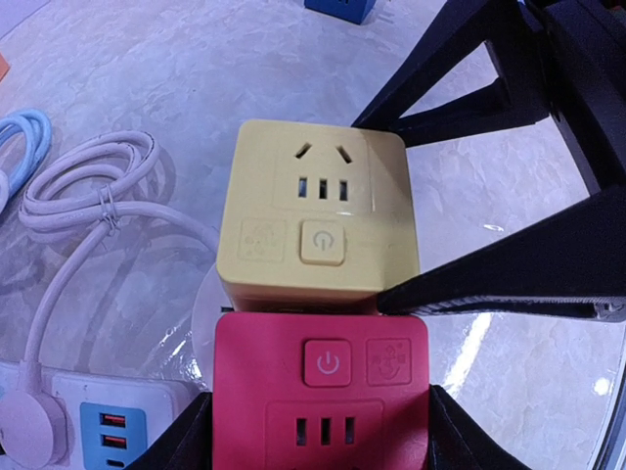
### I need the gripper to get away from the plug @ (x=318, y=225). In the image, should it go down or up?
Down

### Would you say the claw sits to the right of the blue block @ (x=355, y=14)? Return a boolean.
False

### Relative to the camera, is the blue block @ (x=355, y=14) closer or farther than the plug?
Farther

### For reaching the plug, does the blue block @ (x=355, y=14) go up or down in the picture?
Down

